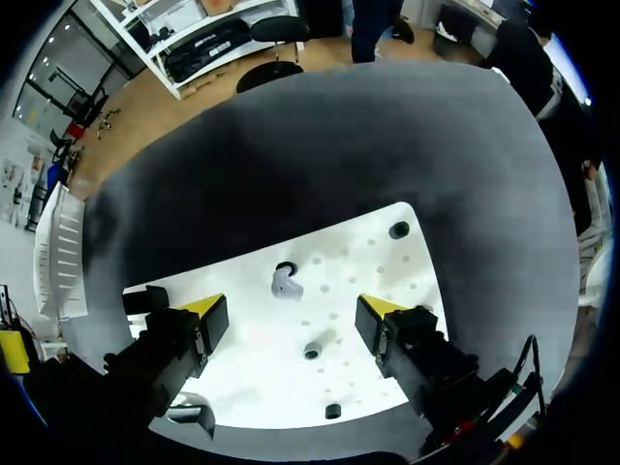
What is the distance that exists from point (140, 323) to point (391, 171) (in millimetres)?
282

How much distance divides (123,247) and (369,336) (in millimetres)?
271

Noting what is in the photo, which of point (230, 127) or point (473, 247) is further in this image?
point (230, 127)

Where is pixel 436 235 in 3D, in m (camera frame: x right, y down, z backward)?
(0.107, 0.008, -0.134)

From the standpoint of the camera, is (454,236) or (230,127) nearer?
(454,236)

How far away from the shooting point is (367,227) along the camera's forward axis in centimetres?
13.7

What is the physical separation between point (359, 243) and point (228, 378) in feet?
0.499

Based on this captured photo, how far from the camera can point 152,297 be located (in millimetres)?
127

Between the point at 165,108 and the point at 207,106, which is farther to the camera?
the point at 165,108

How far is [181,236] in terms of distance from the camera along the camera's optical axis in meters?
0.170

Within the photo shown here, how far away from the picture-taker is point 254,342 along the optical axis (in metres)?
0.132

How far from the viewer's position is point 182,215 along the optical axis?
0.174 m

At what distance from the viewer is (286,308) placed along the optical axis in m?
0.134

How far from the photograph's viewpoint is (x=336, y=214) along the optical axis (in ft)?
0.494

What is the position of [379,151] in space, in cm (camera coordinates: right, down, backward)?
(6.8, -6.2, -15.6)

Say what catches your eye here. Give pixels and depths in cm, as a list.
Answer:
- white plate (373,266): 13.1 cm

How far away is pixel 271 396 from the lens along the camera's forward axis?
120 mm

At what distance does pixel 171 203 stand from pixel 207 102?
1.526 metres
